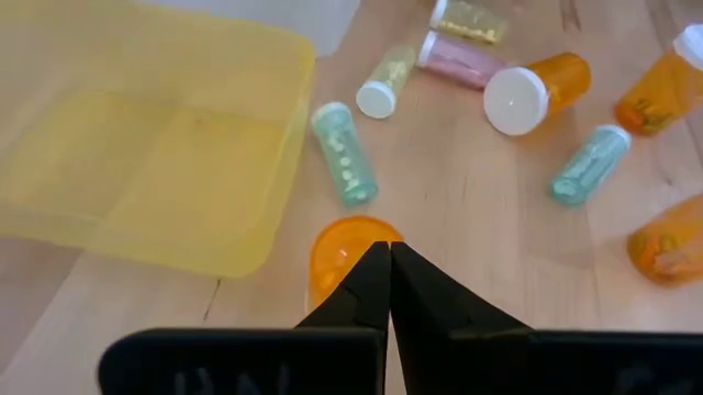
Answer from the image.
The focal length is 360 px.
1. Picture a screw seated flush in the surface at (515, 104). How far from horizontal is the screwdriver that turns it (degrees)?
6
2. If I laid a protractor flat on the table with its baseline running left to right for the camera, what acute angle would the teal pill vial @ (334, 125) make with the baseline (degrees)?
67
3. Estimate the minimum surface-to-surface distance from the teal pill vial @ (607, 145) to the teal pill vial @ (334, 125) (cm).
11.9
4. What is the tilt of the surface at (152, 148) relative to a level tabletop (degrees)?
0
